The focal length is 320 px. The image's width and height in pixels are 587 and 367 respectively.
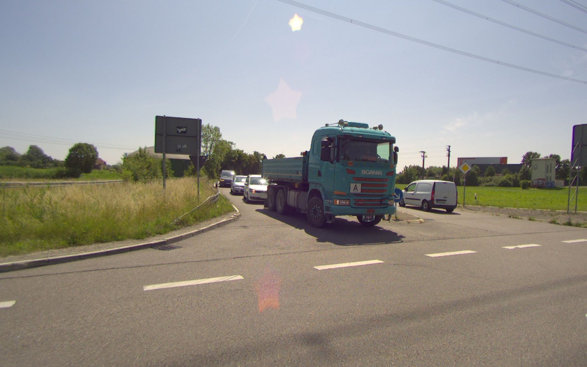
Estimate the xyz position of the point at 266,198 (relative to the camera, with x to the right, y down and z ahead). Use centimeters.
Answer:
(-129, 71, 1564)

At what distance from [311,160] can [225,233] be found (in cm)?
401

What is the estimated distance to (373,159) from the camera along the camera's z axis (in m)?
10.5

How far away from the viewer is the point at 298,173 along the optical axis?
12.2 metres

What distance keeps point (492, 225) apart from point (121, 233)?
12905mm

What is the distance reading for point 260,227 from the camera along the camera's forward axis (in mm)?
10375

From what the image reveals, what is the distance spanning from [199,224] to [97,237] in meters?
2.88

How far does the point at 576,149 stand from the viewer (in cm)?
2051

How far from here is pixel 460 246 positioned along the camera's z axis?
8375 millimetres

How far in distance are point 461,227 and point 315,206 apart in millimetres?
5561

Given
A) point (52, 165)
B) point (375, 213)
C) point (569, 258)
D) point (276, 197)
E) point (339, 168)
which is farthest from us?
point (52, 165)

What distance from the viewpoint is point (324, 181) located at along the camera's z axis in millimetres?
10452

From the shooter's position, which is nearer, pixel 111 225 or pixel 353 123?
pixel 111 225

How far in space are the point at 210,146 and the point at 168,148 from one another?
171 ft

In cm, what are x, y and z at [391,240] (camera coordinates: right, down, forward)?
(272, 151, 900)

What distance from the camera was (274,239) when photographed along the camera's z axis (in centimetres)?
855

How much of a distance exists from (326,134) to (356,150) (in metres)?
1.82

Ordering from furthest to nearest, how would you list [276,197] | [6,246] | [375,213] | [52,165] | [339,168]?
[52,165] > [276,197] > [375,213] > [339,168] > [6,246]

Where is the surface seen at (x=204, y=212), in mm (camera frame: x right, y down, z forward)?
(-3157, 983, 11373)

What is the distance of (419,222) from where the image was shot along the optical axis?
1279 centimetres

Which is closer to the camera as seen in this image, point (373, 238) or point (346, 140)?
point (373, 238)

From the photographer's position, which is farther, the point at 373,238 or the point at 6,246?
the point at 373,238

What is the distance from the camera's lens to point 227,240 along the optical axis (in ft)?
26.6
